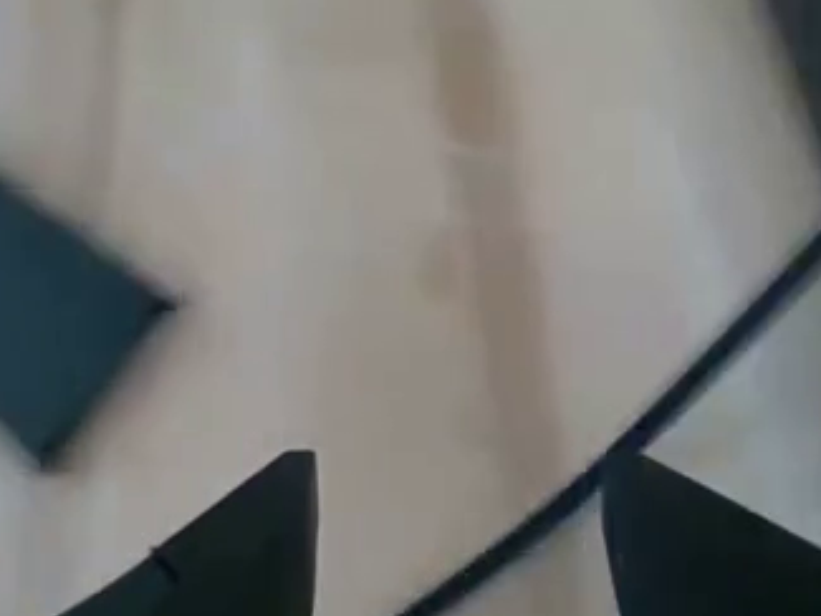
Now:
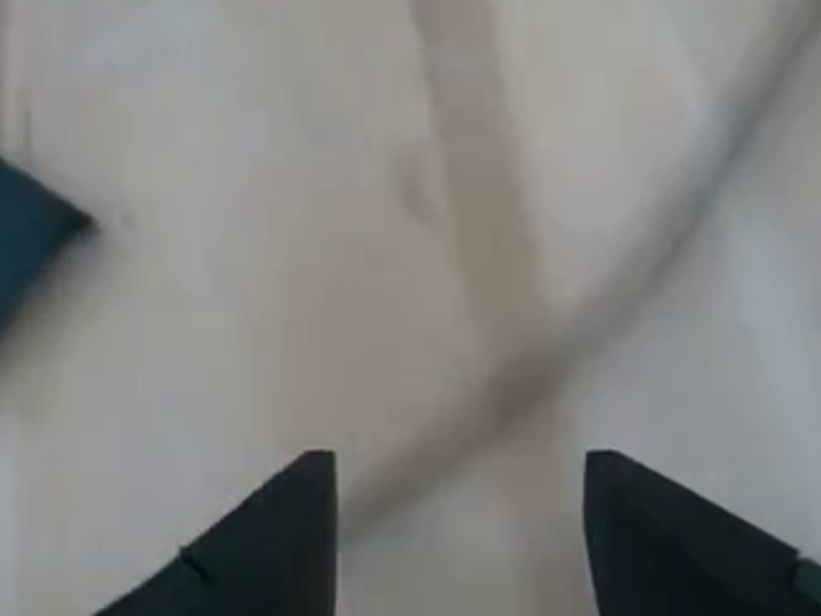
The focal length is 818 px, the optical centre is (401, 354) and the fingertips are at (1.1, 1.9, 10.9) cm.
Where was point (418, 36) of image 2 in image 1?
[447, 136]
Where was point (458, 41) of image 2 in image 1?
[482, 141]
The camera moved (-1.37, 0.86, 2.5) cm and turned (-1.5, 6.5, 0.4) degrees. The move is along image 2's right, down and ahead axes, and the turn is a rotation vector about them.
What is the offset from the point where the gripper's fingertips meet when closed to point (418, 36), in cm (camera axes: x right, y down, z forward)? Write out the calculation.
In image 1: (447, 136)
Lens distortion: small
Corrected for the turn = (447, 136) rotated by (1.5, -6.5, -0.4) degrees = (352, 113)
Shift in y = 113 − 36 = 77 px
Pixels from centre = 113 − 354 = -241 px
Depth = (focal length × move down − pixels from centre × move ahead) / shift = (818 × 0.86 − (-241) × 2.5) / 77 = (703.48 − (-602.5)) / 77 = 1305.98 / 77 = 17.0 cm
Right of the camera = (x − centre x) × depth / focal length = (418 − 401) × 17.0 / 818 = 0.4 cm
Down from the camera = (y − centre y) × depth / focal length = (36 − 354) × 17.0 / 818 = -6.6 cm
Offset = (right, down, depth) − fingertips = (0.4, -6.6, 17.0) − (1.1, 1.9, 10.9) = (-0.7, -8.5, 6.1) cm
Would closing now pinch that exact spot? no
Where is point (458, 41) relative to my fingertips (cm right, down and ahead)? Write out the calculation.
In image 1: (482, 141)
Lens distortion: small
Corrected for the turn = (482, 141) rotated by (1.5, -6.5, -0.4) degrees = (388, 119)
Shift in y = 119 − 41 = 78 px
Pixels from centre = 119 − 354 = -235 px
Depth = (focal length × move down − pixels from centre × move ahead) / shift = (818 × 0.86 − (-235) × 2.5) / 78 = (703.48 − (-587.5)) / 78 = 1290.98 / 78 = 16.6 cm
Right of the camera = (x − centre x) × depth / focal length = (458 − 401) × 16.6 / 818 = 1.2 cm
Down from the camera = (y − centre y) × depth / focal length = (41 − 354) × 16.6 / 818 = -6.4 cm
Offset = (right, down, depth) − fingertips = (1.2, -6.4, 16.6) − (1.1, 1.9, 10.9) = (0.1, -8.3, 5.7) cm
Would closing now pinch that exact spot? no
